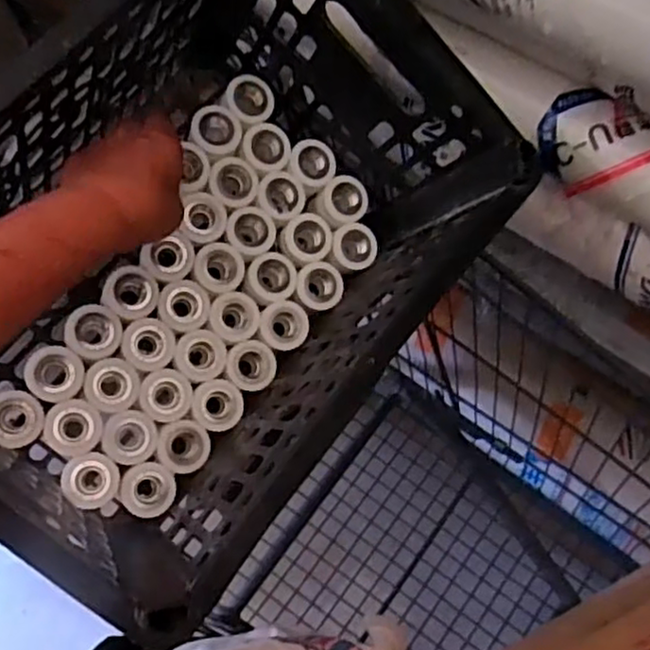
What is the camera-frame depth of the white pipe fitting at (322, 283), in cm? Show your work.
Edge pixels: (319, 261), (319, 311)
Actual size parallel to the image plane ≈ 4.3 cm
Size in the image = 311 - 261 = 50 px
Focal length ≈ 660 px
Distance = focal length * actual size / size in the image = 660 * 4.3 / 50 = 56.8 cm
